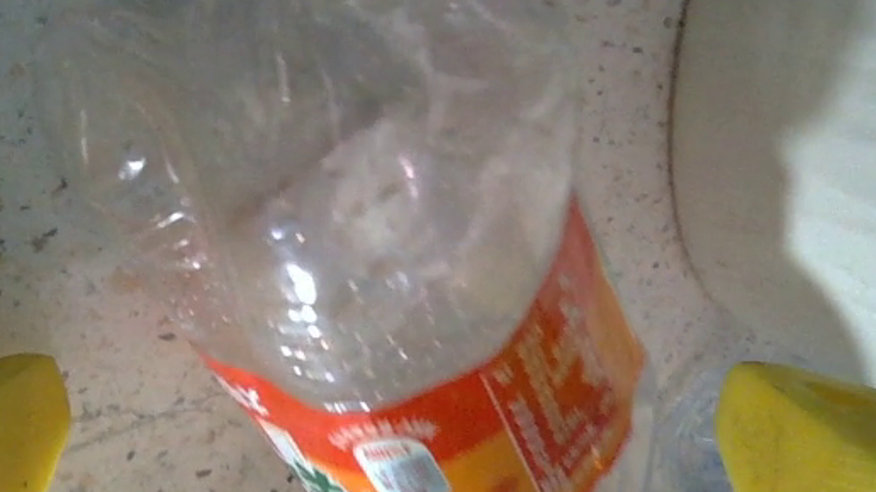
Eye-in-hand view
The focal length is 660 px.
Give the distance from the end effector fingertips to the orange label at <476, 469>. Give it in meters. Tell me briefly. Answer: Something like 0.022 m.
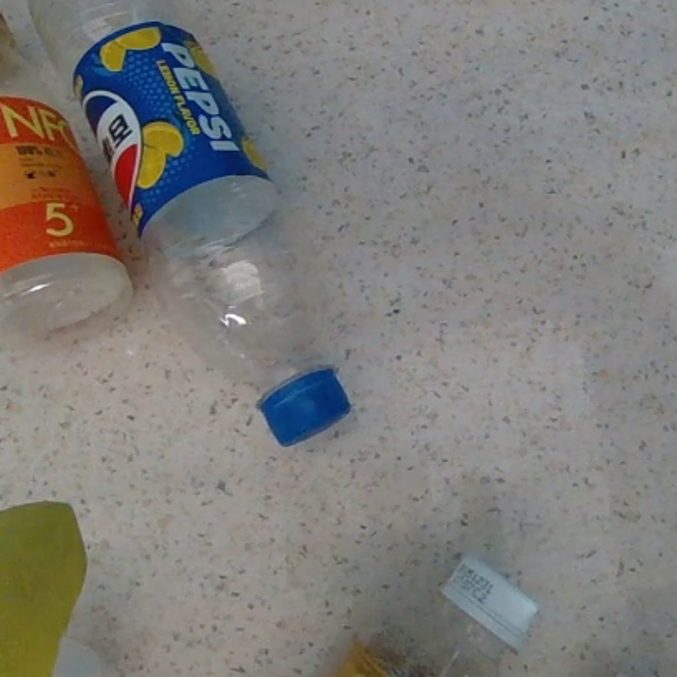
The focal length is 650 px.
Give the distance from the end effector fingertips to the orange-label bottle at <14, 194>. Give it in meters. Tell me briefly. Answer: Something like 0.212 m.
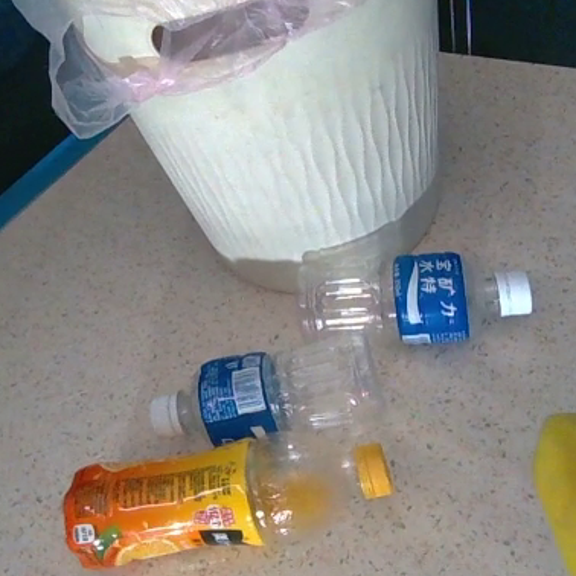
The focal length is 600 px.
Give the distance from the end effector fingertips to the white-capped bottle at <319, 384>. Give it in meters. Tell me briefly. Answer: Something like 0.302 m.
